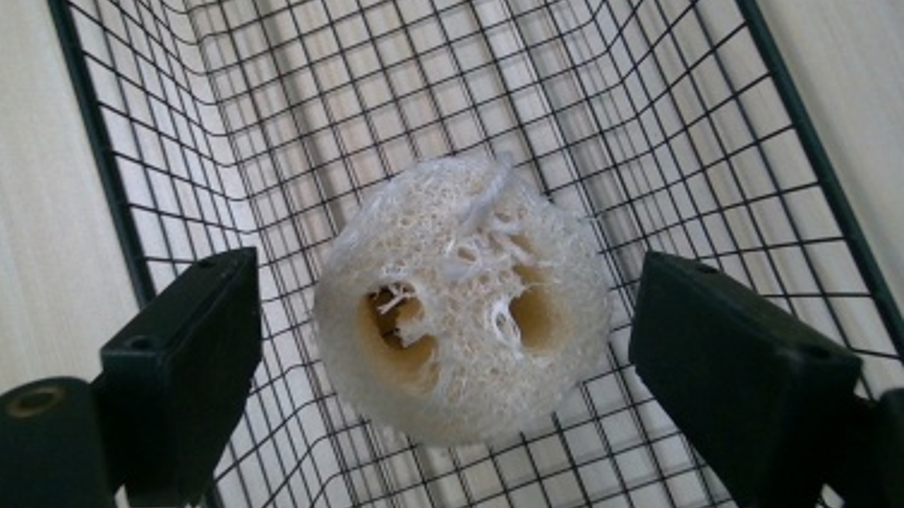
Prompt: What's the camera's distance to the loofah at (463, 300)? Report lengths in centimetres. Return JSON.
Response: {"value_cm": 10.6}

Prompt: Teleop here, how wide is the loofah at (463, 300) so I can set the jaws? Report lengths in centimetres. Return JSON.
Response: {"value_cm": 5.8}

